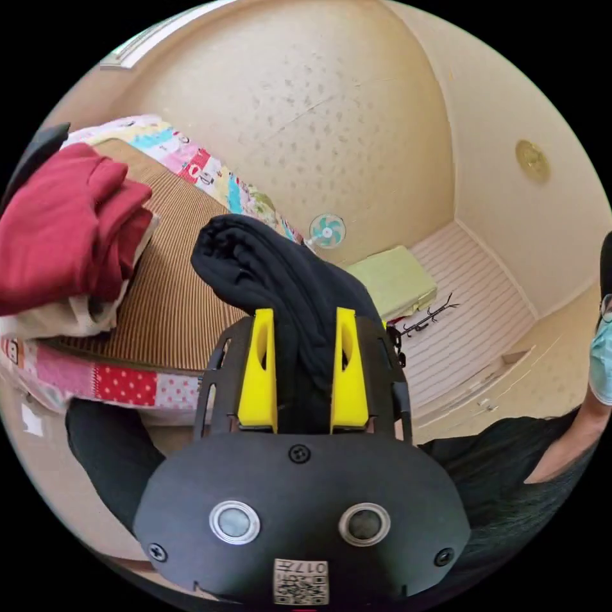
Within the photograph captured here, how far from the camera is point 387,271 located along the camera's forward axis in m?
2.409

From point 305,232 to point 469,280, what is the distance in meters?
2.540

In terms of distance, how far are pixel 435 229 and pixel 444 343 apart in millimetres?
1932

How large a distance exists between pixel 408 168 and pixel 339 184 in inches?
36.23

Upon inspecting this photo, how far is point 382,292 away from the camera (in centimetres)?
232.4

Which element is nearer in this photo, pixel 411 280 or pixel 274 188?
pixel 274 188

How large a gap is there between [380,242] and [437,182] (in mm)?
1245

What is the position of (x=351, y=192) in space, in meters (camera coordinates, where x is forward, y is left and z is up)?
(1.691, -0.483, 1.212)

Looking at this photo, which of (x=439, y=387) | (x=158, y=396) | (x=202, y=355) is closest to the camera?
(x=158, y=396)

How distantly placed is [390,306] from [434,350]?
929 millimetres

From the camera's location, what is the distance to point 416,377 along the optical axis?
7.025 ft

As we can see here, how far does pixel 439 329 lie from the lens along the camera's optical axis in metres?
2.141

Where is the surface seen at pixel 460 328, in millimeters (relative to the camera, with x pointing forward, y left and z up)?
(1978, -2178, -290)

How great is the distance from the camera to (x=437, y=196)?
6.345 feet

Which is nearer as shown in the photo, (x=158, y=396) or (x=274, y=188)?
(x=158, y=396)

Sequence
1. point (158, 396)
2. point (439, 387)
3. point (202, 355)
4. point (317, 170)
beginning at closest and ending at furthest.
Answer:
1. point (158, 396)
2. point (202, 355)
3. point (317, 170)
4. point (439, 387)

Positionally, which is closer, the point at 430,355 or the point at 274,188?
the point at 274,188

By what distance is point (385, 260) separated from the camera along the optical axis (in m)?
2.496

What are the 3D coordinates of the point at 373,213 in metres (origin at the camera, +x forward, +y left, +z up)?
(1.978, -0.816, 1.143)

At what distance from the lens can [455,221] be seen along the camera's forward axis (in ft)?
7.882

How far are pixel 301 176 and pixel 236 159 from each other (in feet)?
1.940

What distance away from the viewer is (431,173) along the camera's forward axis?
1.606m

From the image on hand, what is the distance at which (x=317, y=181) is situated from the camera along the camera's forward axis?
1.498m
